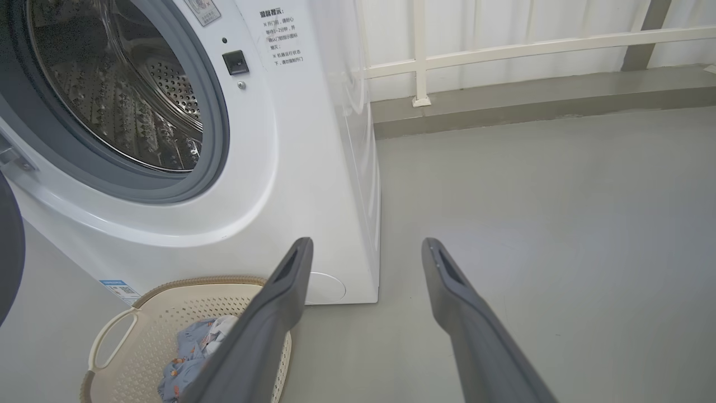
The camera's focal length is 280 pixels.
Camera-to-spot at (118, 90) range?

58.7 centimeters.

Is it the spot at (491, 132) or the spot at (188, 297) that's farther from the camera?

The spot at (491, 132).

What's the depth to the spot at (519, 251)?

58.4 centimeters.

